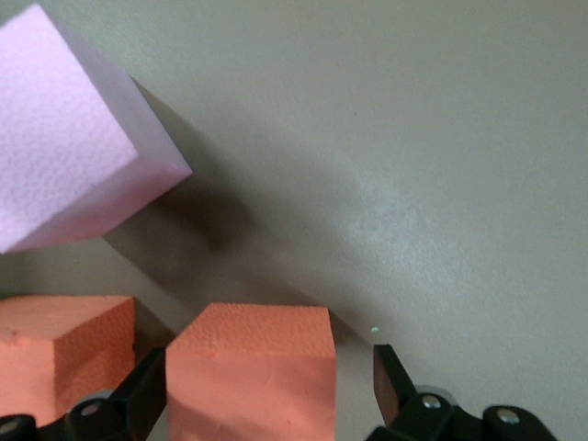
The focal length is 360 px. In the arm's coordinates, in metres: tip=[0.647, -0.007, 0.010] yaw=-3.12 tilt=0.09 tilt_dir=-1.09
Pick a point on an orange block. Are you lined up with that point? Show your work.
Orange block: at (250, 367)
Where the gripper would land: (272, 351)
Gap right in the image ≈ -0.004 m
Gap up in the image ≈ 0.010 m, ignoring height (the point only appears below the landing spot because of the viewpoint)
Image right, in the arm's axes = (cos(yaw), sin(yaw)) = (cos(-3.12), sin(-3.12)) = (-1.000, -0.022)
Image up, in the arm's axes = (-sin(yaw), cos(yaw)) = (0.022, -1.000)
Move = gap right × image right + gap up × image up = -0.004 × (-1.000, -0.022) + 0.010 × (0.022, -1.000) = (0.004, -0.010) m
Target = tip + move = (0.647, -0.007) + (0.004, -0.010) = (0.651, -0.017) m
Distance to move = √(0.004² + (-0.010)²) = 0.011 m
Lined up (within 0.02 m)? 0.011 < 0.02, so yes
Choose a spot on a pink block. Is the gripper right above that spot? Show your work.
Pink block: at (88, 155)
Where the gripper would land: (272, 351)
Gap right in the image ≈ -0.055 m
Gap up in the image ≈ 0.084 m
Image right, in the arm's axes = (cos(yaw), sin(yaw)) = (cos(-3.12), sin(-3.12)) = (-1.000, -0.022)
Image up, in the arm's axes = (-sin(yaw), cos(yaw)) = (0.022, -1.000)
Move = gap right × image right + gap up × image up = -0.055 × (-1.000, -0.022) + 0.084 × (0.022, -1.000) = (0.057, -0.083) m
Target = tip + move = (0.647, -0.007) + (0.057, -0.083) = (0.704, -0.090) m
Distance to move = √(0.057² + (-0.083)²) = 0.101 m
Lined up (within 0.02 m)? 0.101 ≥ 0.02, so no
